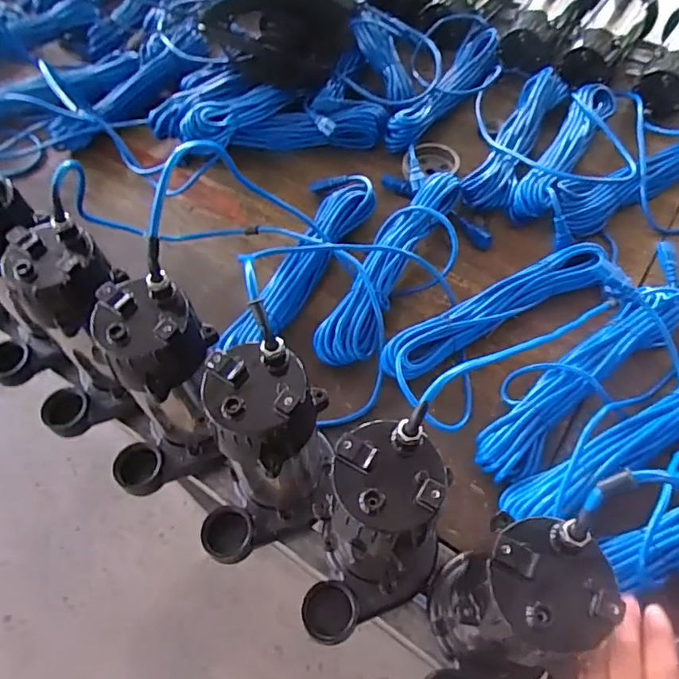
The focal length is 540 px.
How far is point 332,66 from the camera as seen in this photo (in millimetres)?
998

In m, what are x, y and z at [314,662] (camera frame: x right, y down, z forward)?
(-0.056, 0.728, 1.224)

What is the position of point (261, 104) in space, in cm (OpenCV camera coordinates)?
(-13.4, -40.6, 93.8)

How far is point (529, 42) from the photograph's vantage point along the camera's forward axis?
99.5 cm

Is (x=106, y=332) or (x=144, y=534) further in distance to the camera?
(x=144, y=534)

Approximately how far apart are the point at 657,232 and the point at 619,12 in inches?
20.14

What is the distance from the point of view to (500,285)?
733 mm

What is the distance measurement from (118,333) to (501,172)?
2.096ft

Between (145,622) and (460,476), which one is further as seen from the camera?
(145,622)

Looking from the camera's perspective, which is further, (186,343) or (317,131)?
(317,131)

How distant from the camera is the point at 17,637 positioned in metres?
1.271

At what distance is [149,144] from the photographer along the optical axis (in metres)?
0.981

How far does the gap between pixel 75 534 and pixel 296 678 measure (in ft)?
2.112

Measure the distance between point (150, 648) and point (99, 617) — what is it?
0.144 m

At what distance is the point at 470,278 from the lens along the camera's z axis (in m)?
0.787

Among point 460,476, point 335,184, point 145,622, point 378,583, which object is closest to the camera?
point 378,583

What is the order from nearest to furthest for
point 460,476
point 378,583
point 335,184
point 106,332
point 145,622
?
point 106,332 < point 378,583 < point 460,476 < point 335,184 < point 145,622

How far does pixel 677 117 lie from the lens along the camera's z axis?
947 millimetres

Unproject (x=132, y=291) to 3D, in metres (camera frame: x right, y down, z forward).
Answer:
(-0.190, -0.044, 0.497)

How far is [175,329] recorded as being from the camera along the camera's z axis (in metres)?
0.470

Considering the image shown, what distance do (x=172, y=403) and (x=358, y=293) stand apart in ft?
0.901

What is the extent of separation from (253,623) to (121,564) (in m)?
0.362

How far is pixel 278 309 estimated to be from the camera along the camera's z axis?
0.723m
